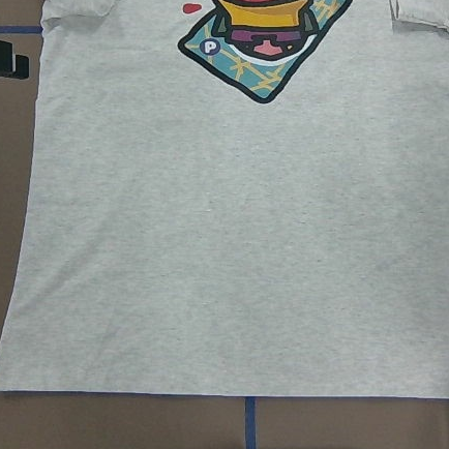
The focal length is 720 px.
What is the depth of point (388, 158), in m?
0.840
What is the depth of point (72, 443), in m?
0.732
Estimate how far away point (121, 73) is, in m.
0.874
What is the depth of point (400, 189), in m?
0.829
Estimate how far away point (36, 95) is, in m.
0.863
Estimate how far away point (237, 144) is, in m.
0.846
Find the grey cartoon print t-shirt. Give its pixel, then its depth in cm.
(256, 158), 83.7 cm
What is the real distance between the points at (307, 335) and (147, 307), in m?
0.174
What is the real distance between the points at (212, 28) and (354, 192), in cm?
26.7
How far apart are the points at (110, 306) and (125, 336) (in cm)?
3.6
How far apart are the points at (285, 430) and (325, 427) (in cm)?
4.1
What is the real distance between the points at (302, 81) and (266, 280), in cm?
24.0
